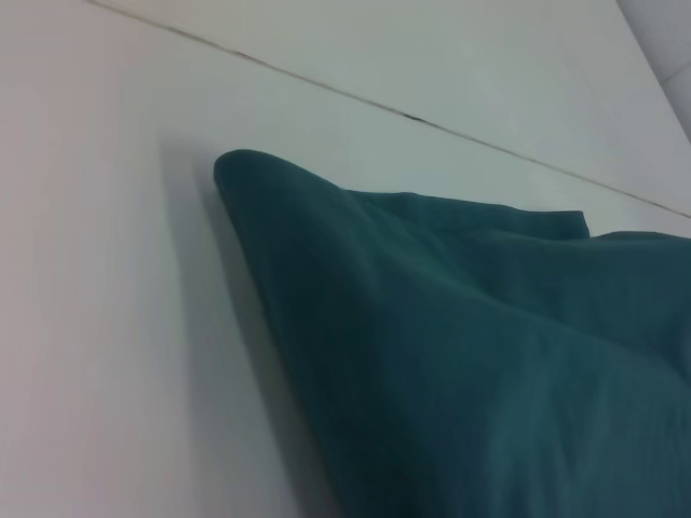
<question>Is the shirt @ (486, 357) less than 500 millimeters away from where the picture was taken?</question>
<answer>yes</answer>
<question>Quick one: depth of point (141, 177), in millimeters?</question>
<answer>230 millimeters</answer>
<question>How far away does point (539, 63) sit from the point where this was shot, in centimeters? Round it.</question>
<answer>53 centimeters</answer>
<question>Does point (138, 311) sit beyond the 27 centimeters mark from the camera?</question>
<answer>no</answer>
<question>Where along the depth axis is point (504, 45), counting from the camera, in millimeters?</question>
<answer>499 millimeters</answer>
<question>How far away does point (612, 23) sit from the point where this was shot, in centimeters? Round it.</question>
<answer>73 centimeters</answer>
